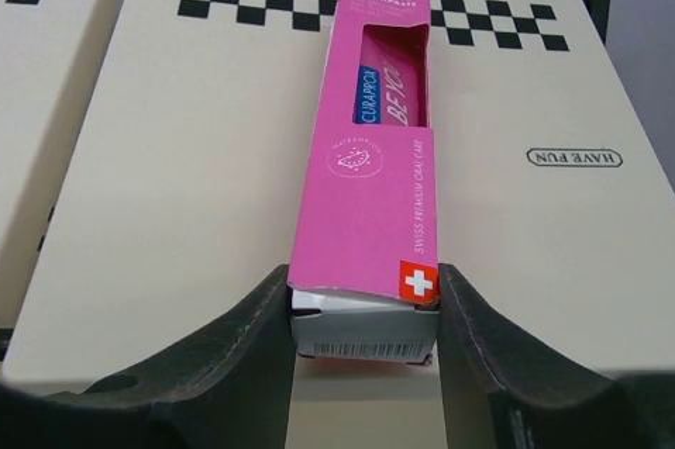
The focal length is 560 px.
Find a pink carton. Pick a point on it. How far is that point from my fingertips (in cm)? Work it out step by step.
Where the fingertips would meet: pixel (367, 277), depth ~ 14.9 cm
Pink carton: pixel (362, 270), depth ~ 12.8 cm
Forward = object depth - fingertip depth = 12.8 - 14.9 = -2.1 cm
Right of the fingertips ~ 0.0 cm
Down from the fingertips ~ -0.4 cm
Straight-line distance = sqrt(forward**2 + right**2 + down**2) = sqrt((-2.1)**2 + 0.0**2 + (-0.4)**2) = 2.1 cm
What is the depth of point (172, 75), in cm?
21.5
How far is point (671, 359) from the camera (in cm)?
17.7
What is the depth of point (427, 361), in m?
0.141
